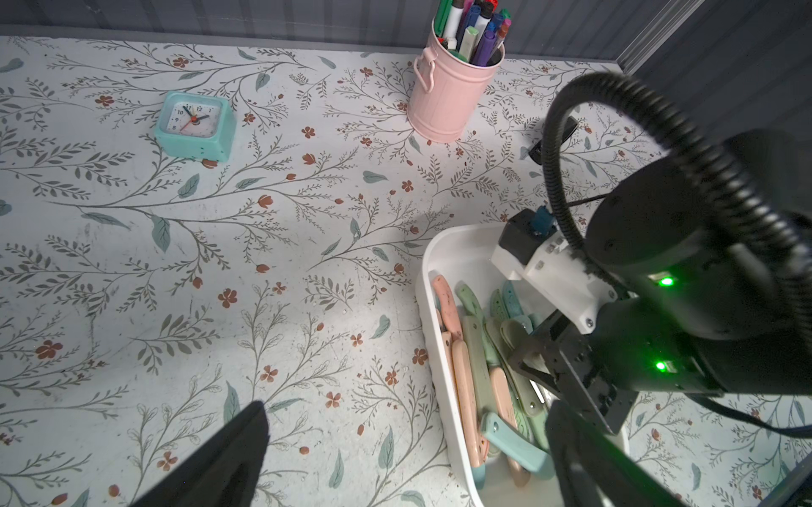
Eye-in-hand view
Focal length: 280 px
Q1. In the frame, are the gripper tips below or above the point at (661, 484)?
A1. Above.

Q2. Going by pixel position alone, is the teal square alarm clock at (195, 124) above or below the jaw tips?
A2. Above.

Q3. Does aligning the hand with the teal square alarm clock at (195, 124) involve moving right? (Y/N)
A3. N.

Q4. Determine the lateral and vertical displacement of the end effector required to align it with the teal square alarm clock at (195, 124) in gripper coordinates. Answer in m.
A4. left: 0.222, up: 0.067

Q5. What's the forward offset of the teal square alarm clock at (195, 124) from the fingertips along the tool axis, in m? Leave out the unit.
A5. 0.262

